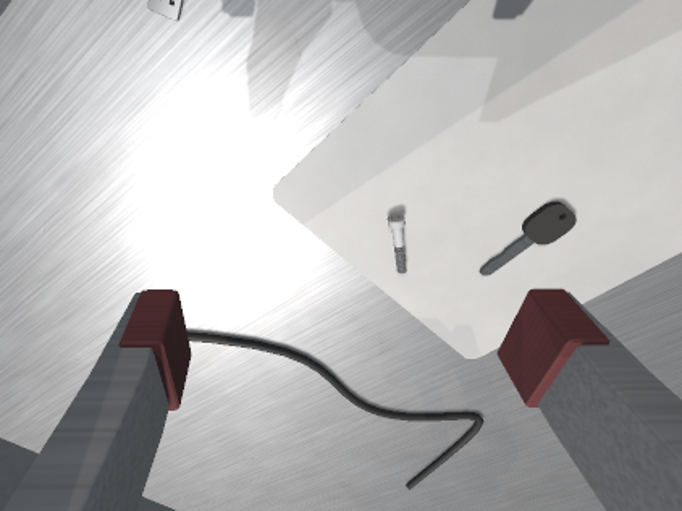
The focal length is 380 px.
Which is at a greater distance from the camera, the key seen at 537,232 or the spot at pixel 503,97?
key seen at 537,232
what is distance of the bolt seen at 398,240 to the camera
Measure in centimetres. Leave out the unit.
22.1
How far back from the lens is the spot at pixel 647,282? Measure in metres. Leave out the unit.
0.281
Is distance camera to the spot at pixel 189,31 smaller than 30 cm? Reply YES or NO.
YES
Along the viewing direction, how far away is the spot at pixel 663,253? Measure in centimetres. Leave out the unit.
26.6
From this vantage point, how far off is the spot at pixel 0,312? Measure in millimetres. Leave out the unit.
221
